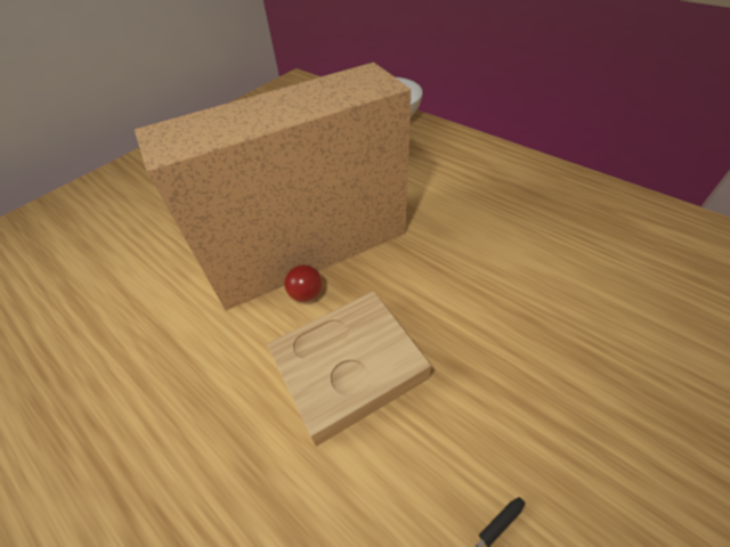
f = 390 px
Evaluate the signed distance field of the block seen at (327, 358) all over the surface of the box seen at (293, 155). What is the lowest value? roughly 7.4 centimeters
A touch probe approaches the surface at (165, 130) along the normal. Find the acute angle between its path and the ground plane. roughly 90°
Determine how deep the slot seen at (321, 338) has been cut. roughly 0.3 centimeters
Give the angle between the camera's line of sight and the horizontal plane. roughly 50°
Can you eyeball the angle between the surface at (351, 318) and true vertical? roughly 89°
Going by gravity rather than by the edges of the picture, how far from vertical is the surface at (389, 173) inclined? roughly 0°
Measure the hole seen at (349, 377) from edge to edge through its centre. roughly 3.3 centimeters
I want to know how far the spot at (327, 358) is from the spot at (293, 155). roughly 17.7 centimeters
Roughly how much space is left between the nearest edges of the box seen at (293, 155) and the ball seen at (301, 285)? roughly 0.4 centimeters
